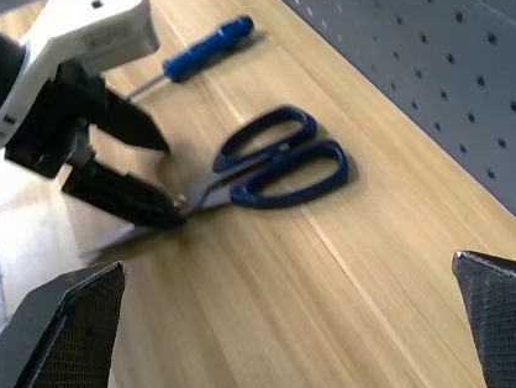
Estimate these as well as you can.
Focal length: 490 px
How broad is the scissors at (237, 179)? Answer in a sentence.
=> The span of the scissors at (237, 179) from edge to edge is 10.6 centimeters.
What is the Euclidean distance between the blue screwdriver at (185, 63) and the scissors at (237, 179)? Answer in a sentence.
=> The straight-line distance between the blue screwdriver at (185, 63) and the scissors at (237, 179) is 13.8 centimeters.
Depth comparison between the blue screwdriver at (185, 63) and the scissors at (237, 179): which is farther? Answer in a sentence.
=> From the camera's viewpoint, the farther of the blue screwdriver at (185, 63) and the scissors at (237, 179) is the blue screwdriver.
